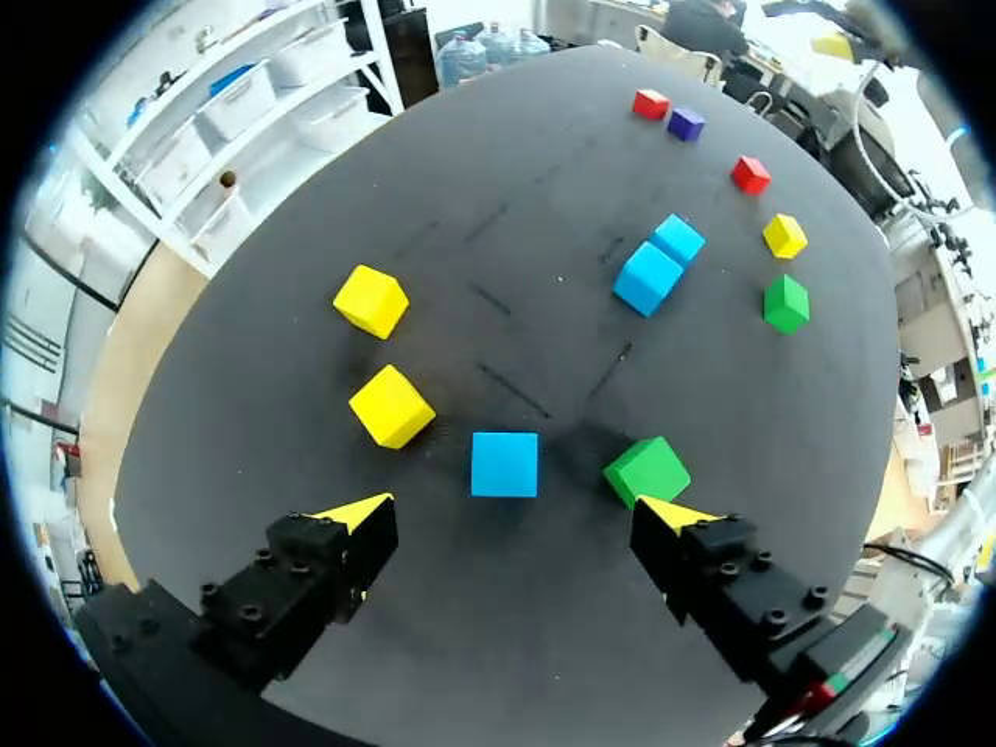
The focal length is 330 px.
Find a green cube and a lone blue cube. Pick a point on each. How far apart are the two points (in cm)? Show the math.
Green cube: pixel (646, 469), depth ≈ 14.3 cm
Lone blue cube: pixel (506, 464), depth ≈ 14.6 cm
Difference in the image plane ≈ 6.6 cm
Depth difference = 14.6 − 14.3 = 0.3 cm
Distance = √(difference in the image plane² + depth difference²) = √(6.6² + 0.3²) = 6.6 cm
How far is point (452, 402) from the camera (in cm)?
18.3
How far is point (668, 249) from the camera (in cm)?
18.2
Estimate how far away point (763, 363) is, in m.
0.19
